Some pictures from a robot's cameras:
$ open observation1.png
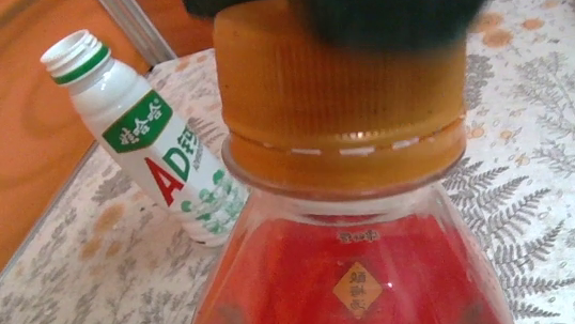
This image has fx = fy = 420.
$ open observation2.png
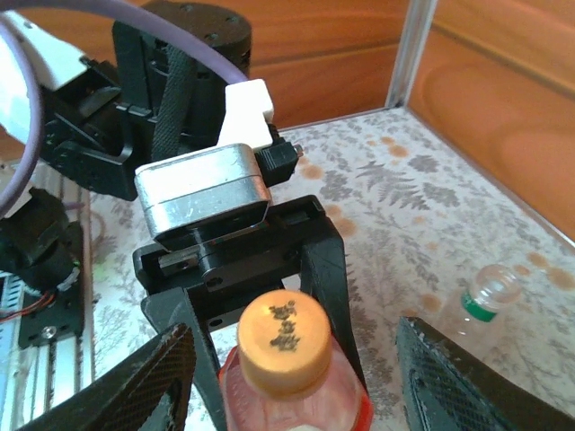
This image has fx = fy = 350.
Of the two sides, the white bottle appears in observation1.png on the left.
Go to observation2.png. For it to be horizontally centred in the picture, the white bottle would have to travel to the left.
